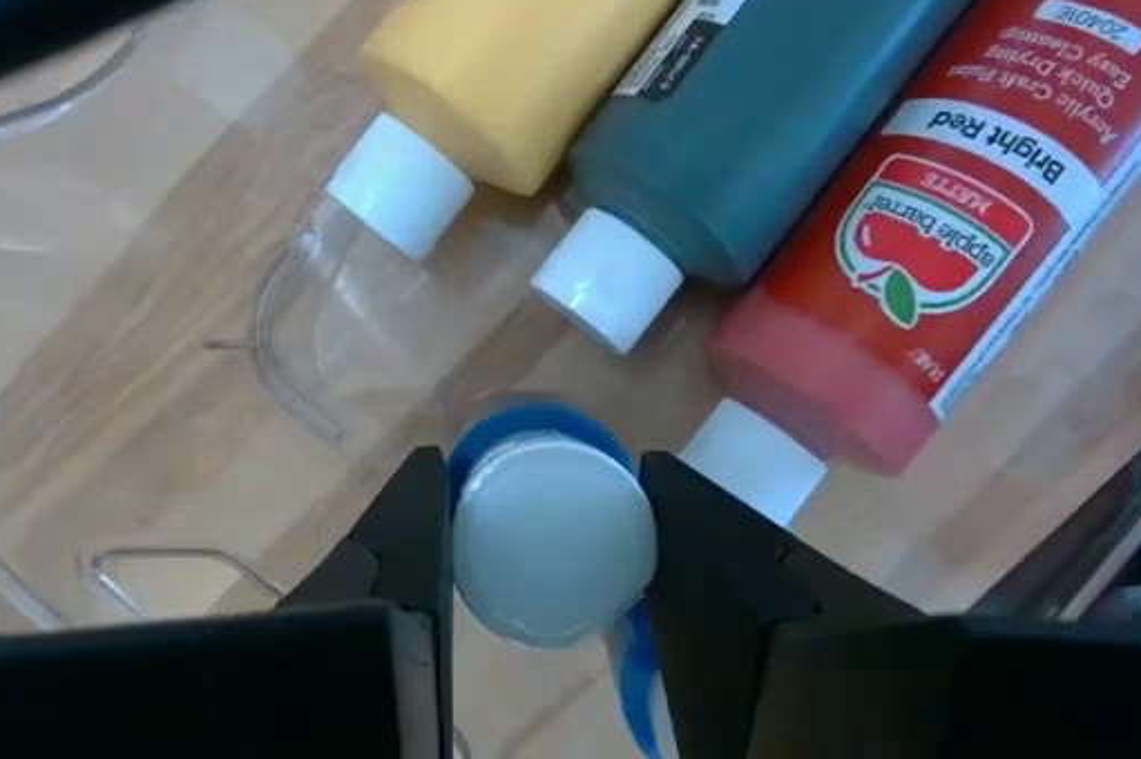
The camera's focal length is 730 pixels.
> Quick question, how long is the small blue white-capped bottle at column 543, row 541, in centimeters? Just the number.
3.6
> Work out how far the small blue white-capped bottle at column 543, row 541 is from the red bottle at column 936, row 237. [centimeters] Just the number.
10.2
